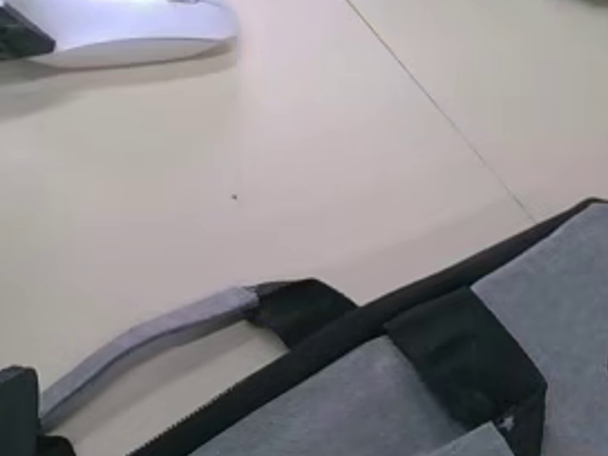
> What's the depth to pixel column 508, row 443 (millimetres)?
I'd say 264 mm.
> What is the true 3D distance from pixel column 508, row 443 to pixel column 99, row 57 (millimetres)?
That's roughly 276 mm.
> depth from camera for pixel column 600, row 211
(in millimetres)
349 mm or so.
> which of pixel column 367, row 103 and pixel column 30, row 421 does the camera see from farther away
Pixel column 367, row 103.
> Could you tell me how far apart pixel column 367, row 103 and pixel column 72, row 101 really are (millimetres)?
Just about 144 mm.
> camera to pixel column 99, row 57 distance pls
(in millimetres)
It's 434 mm away.
> Estimate the camera's range to pixel column 72, row 101. (in millimetres)
I'd say 422 mm.
